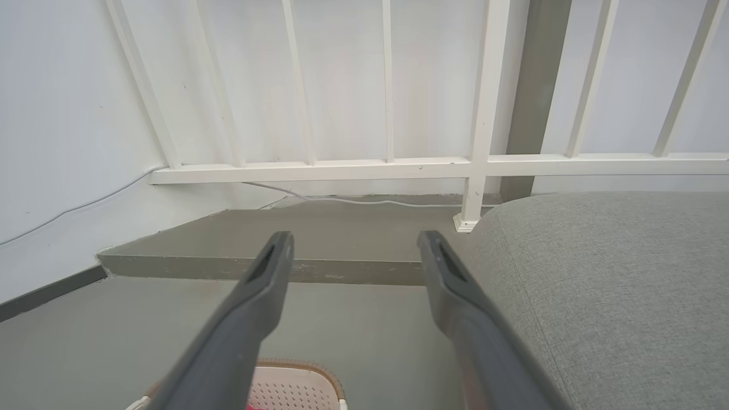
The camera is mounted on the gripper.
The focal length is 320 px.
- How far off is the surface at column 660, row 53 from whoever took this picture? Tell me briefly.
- 71.1 cm, roughly.
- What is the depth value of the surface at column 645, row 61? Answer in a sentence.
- That's 72.2 cm.
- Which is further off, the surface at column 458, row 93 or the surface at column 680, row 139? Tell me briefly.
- Looks like the surface at column 458, row 93.
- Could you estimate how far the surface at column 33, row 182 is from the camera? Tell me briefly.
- Roughly 66.7 cm from the viewpoint.
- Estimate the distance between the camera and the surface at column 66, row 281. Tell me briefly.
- Looks like 77.4 cm.
